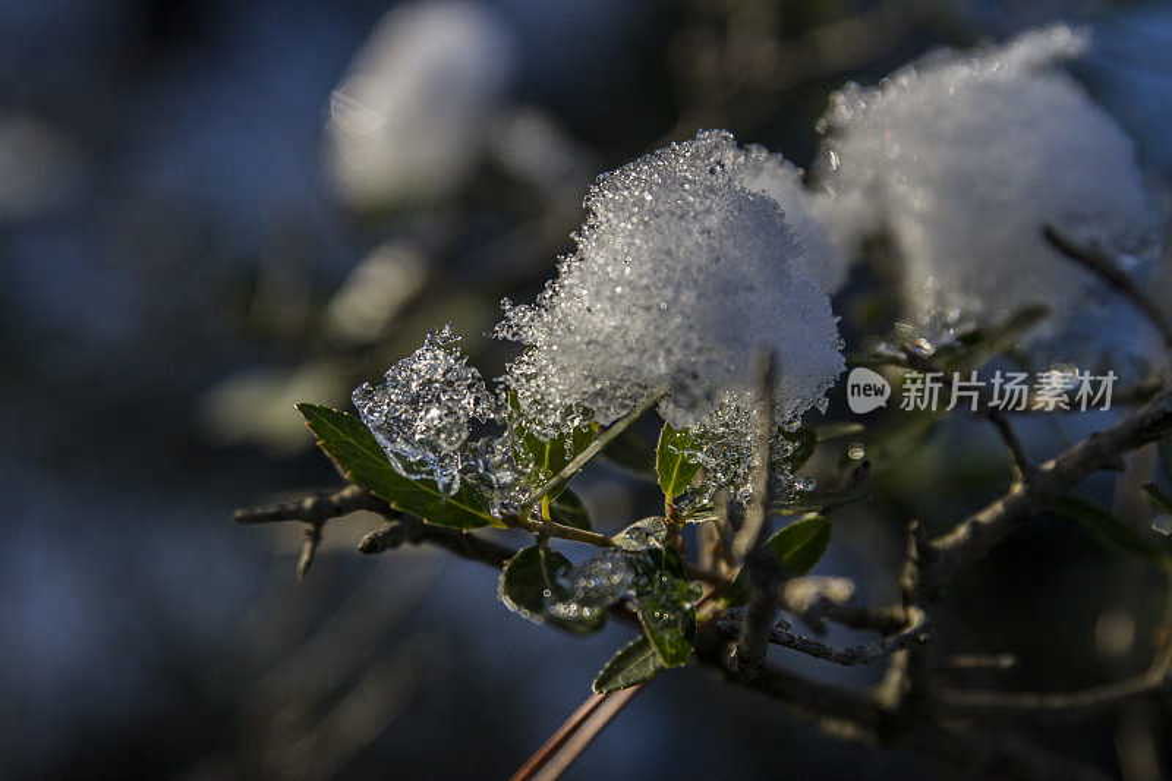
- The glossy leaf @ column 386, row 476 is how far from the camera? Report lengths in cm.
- Its depth is about 12.8 centimetres.
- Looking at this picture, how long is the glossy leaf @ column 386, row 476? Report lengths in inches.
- around 1.0 inches
